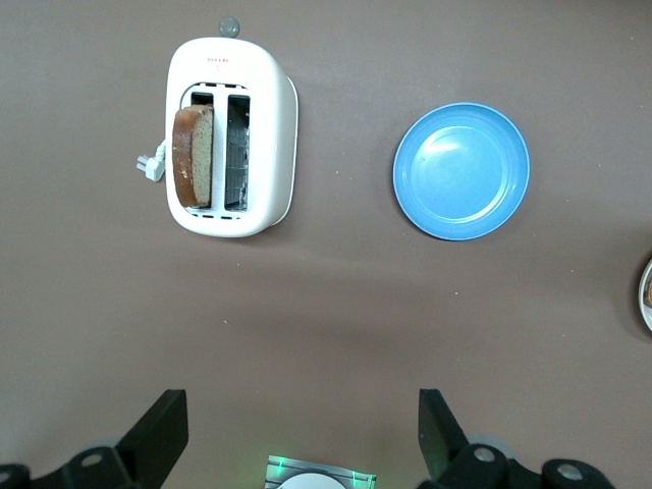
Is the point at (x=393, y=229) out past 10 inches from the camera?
yep
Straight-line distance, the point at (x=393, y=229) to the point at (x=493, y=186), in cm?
16.1 centimetres
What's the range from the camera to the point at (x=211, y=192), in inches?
18.0 inches
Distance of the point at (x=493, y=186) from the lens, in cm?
58.8 centimetres
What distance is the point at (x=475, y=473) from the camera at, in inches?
3.8 inches
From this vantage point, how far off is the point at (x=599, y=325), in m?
0.631 metres
